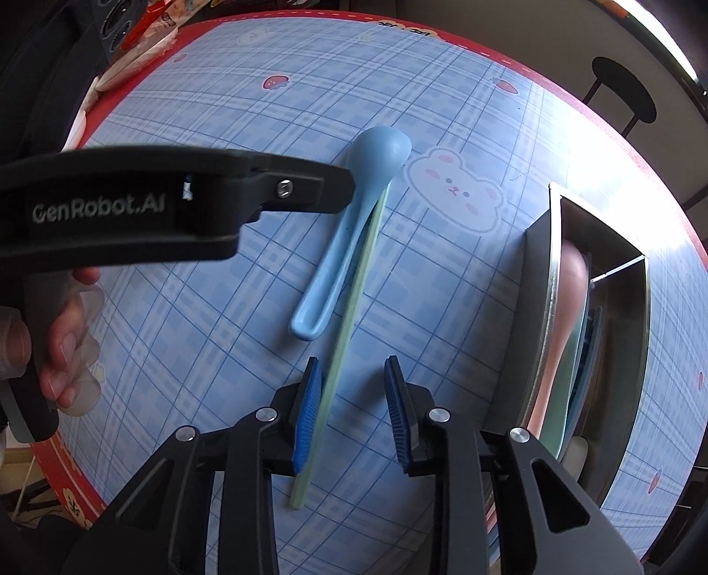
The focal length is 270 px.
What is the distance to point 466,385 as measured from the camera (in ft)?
0.415

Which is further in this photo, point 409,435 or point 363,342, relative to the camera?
point 363,342

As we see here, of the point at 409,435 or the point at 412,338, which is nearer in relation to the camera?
the point at 409,435

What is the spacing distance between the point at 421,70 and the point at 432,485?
0.320m

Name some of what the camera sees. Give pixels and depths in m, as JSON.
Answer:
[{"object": "pink spoon", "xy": [564, 310], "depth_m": 0.106}, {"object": "green chopstick", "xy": [354, 301], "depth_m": 0.137}]

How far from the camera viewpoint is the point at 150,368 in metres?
0.134

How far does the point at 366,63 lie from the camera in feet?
0.621

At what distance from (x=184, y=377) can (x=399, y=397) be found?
124 mm

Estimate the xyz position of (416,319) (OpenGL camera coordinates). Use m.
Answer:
(0.033, -0.013, -0.136)

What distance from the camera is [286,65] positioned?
19.5cm

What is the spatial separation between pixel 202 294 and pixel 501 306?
0.562 ft

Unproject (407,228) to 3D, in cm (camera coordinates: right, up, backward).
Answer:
(3.1, 3.7, -14.7)

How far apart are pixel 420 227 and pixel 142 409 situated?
0.692ft

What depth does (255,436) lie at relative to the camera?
65mm

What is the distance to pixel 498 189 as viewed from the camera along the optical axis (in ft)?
0.498

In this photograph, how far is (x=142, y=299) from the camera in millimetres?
145

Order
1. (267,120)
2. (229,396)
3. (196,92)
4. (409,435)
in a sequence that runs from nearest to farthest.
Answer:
(409,435) → (229,396) → (267,120) → (196,92)

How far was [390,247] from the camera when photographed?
145 mm
